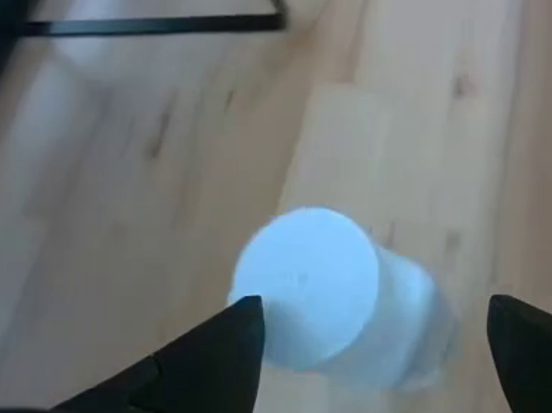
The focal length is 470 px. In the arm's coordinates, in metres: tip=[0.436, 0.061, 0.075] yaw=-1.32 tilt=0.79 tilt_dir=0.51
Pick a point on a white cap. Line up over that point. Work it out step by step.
White cap: at (325, 298)
Where the gripper would land: (375, 319)
Offset right in the picture ≈ -0.010 m
Offset up in the picture ≈ 0.005 m
Picture right, in the arm's axes = (cos(yaw), sin(yaw)) = (cos(-1.32), sin(-1.32)) = (0.248, -0.969)
Picture up, in the arm's axes = (-sin(yaw), cos(yaw)) = (0.969, 0.248)
Move = offset right × picture right + offset up × picture up = -0.010 × (0.248, -0.969) + 0.005 × (0.969, 0.248) = (0.002, 0.011) m
Target = tip + move = (0.436, 0.061) + (0.002, 0.011) = (0.438, 0.072) m
Length of the move = √(0.002² + 0.011²) = 0.011 m
Lined up already (within 0.02 m)? 0.011 < 0.02, so yes
